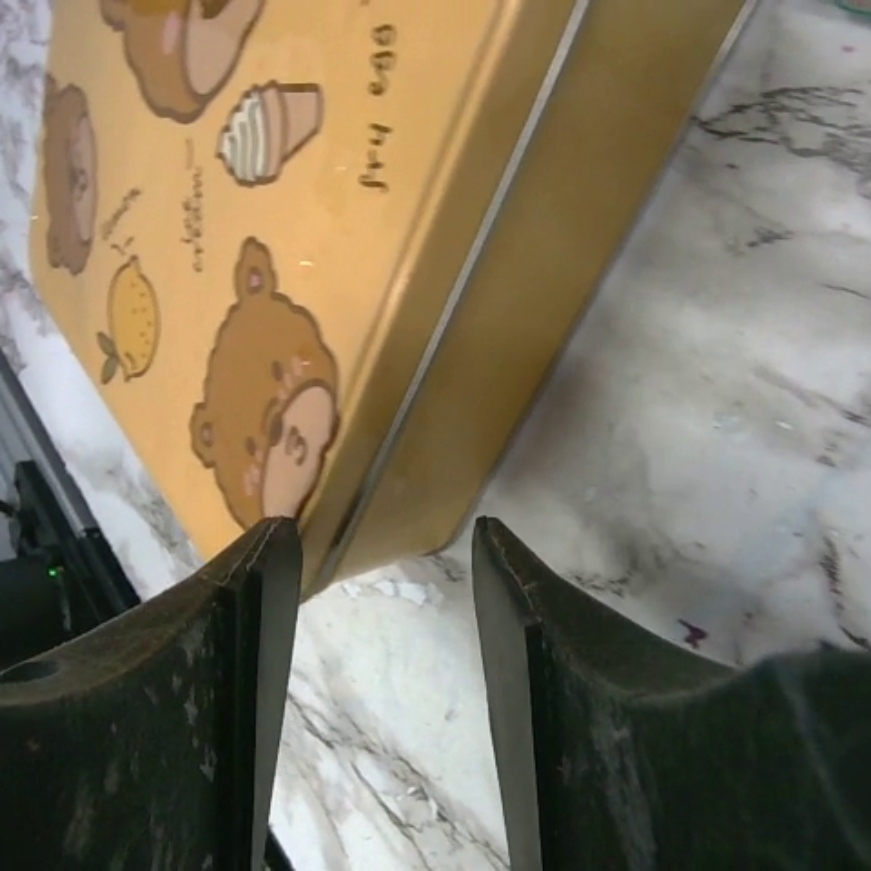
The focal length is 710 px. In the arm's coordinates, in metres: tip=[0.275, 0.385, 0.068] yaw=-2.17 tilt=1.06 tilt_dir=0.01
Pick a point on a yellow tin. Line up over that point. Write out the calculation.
Yellow tin: at (331, 225)
Going straight down, the gripper lands at: (524, 504)
Offset right in the image: about 0.004 m
Offset up in the image: about 0.061 m
Image right, in the arm's axes = (cos(yaw), sin(yaw)) = (cos(-2.17), sin(-2.17)) = (-0.564, -0.826)
Image up, in the arm's axes = (-sin(yaw), cos(yaw)) = (0.826, -0.564)
Move = offset right * image right + offset up * image up = 0.004 * (-0.564, -0.826) + 0.061 * (0.826, -0.564) = (0.048, -0.038) m
Goal = tip + move = (0.275, 0.385) + (0.048, -0.038) = (0.323, 0.347) m
Distance to move = sqrt(0.048^2 + (-0.038)^2) = 0.061 m
Lined up before the move (within 0.02 m)? 0.061 >= 0.02, so no
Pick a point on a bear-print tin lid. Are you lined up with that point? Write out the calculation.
Bear-print tin lid: at (249, 158)
Going straight down, the gripper lands at: (524, 504)
Offset right in the image: about -0.023 m
Offset up in the image: about 0.079 m
Image right, in the arm's axes = (cos(yaw), sin(yaw)) = (cos(-2.17), sin(-2.17)) = (-0.564, -0.826)
Image up, in the arm's axes = (-sin(yaw), cos(yaw)) = (0.826, -0.564)
Move = offset right * image right + offset up * image up = -0.023 * (-0.564, -0.826) + 0.079 * (0.826, -0.564) = (0.078, -0.026) m
Goal = tip + move = (0.275, 0.385) + (0.078, -0.026) = (0.353, 0.359) m
Distance to move = sqrt(0.078^2 + (-0.026)^2) = 0.082 m
Lined up (within 0.02 m)? 0.082 >= 0.02, so no
